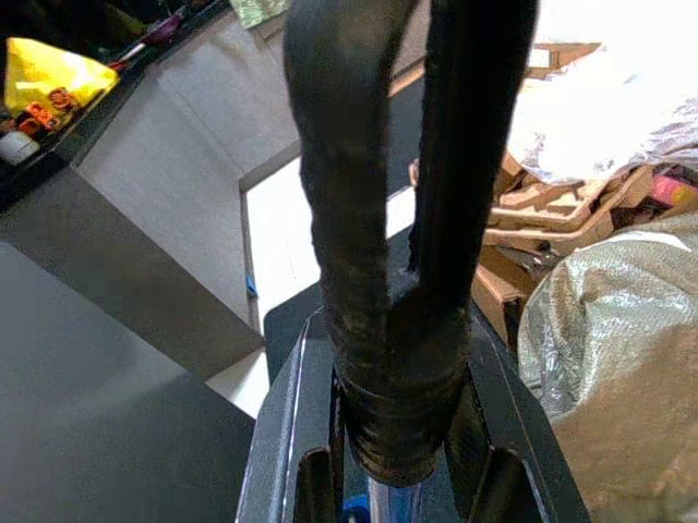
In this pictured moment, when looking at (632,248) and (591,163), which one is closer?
(632,248)

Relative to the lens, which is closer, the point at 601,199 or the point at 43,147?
the point at 601,199

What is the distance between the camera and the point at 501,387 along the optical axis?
0.075m

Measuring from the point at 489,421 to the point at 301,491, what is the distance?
0.030 meters

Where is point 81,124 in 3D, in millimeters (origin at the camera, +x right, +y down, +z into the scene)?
(-764, -385, 1268)

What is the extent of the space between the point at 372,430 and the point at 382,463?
0.013 metres

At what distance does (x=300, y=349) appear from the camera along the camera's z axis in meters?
0.081

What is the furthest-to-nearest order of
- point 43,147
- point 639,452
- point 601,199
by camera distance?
point 43,147, point 601,199, point 639,452

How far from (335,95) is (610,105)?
784 mm

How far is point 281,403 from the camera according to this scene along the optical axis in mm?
72

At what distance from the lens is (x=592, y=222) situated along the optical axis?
617 mm

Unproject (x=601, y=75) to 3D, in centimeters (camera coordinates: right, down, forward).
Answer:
(42.2, -30.5, 73.3)

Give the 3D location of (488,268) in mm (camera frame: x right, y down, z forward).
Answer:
(276, 20, 872)

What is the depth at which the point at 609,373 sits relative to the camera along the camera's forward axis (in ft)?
1.397

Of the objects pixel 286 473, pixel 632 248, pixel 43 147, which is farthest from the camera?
pixel 43 147

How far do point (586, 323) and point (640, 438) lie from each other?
4.82 inches

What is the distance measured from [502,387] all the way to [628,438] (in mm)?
436

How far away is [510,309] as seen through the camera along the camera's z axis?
82.1 centimetres

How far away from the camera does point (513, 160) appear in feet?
2.406

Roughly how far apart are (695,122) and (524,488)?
720 millimetres

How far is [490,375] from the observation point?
7.6 cm

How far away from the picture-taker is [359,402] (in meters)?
0.070

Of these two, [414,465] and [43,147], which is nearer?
[414,465]
